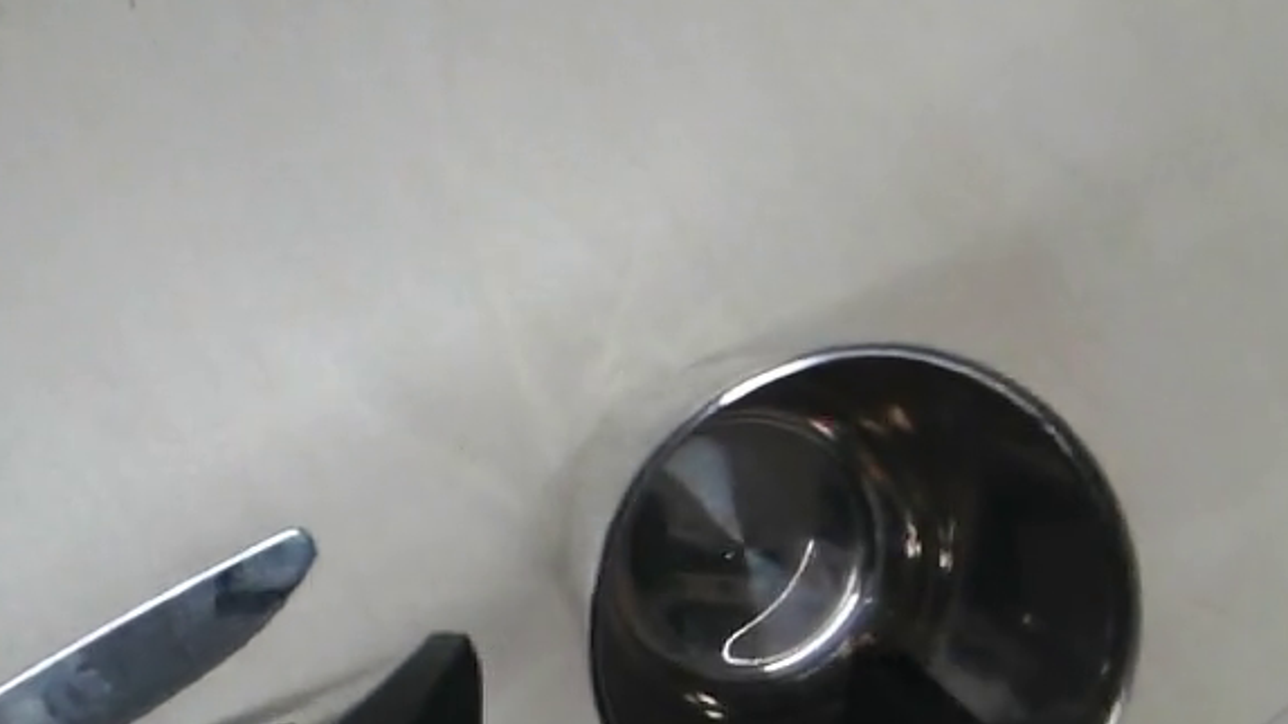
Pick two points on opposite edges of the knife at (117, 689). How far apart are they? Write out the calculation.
Physical size ≈ 1.7 cm
Edge pixels: (88, 637), (134, 719)
Apparent size = √((134 - 88)² + (719 - 637)²) = 94 px
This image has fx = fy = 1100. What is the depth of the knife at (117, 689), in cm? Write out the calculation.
Distance from the camera = focal length × physical size / apparent size = 1100 × 1.7 / 94 = 19.9 cm
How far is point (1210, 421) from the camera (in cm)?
23.0
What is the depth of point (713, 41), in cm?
21.3
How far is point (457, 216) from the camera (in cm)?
20.8
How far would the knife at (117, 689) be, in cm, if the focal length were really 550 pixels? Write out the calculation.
Distance from the camera = focal length × physical size / apparent size = 550 × 1.7 / 94 = 9.9 cm
